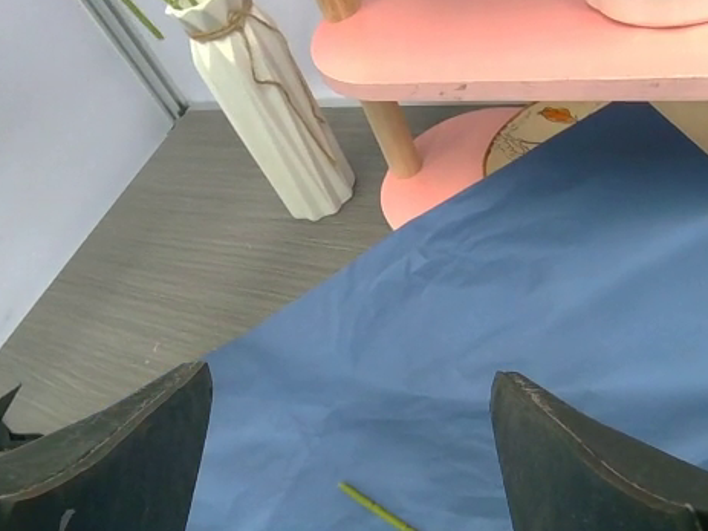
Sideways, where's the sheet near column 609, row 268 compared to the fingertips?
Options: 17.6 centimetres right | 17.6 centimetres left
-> 17.6 centimetres right
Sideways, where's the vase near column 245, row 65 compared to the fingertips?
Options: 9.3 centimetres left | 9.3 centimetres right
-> 9.3 centimetres left
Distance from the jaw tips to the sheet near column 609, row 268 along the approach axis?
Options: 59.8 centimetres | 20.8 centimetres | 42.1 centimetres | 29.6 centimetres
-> 20.8 centimetres
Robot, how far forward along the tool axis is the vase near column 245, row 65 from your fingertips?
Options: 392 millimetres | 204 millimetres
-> 392 millimetres
